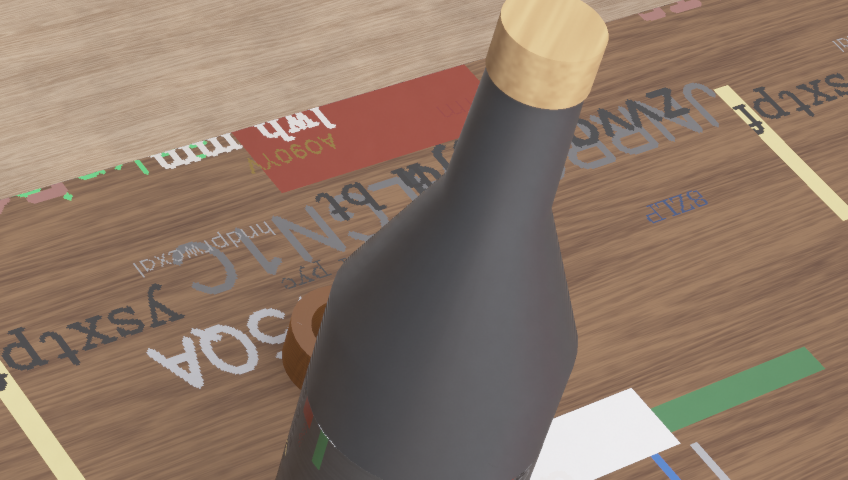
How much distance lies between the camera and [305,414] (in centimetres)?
80.1

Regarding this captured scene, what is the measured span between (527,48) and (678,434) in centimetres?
36.9

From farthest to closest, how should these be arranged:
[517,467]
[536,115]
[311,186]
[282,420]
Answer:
[311,186], [282,420], [517,467], [536,115]

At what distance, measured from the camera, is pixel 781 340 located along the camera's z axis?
109.0 cm

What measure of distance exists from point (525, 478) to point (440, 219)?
10.2cm

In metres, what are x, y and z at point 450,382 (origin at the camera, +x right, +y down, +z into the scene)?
(0.008, 0.041, 0.754)

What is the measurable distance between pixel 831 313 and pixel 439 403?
1.281 feet

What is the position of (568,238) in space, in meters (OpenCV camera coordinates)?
(0.061, -0.001, 1.105)

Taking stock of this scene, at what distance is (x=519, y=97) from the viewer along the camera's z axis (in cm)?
70.8

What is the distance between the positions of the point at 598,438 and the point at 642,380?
0.04 meters

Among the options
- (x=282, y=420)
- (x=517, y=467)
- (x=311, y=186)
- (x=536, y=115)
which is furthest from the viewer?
(x=311, y=186)

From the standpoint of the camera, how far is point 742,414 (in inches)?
41.47

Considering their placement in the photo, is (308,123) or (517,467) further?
(308,123)

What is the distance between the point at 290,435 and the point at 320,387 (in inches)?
1.52

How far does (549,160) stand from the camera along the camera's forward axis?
725mm

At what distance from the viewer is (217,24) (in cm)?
239.6

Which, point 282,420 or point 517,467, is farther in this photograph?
point 282,420

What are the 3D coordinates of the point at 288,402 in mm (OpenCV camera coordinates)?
(-52, 62, 1002)

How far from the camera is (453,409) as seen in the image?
757 millimetres

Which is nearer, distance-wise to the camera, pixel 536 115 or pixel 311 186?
pixel 536 115

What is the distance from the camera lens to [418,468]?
2.542ft

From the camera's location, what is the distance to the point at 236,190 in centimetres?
108.0

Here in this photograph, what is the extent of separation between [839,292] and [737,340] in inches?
2.47
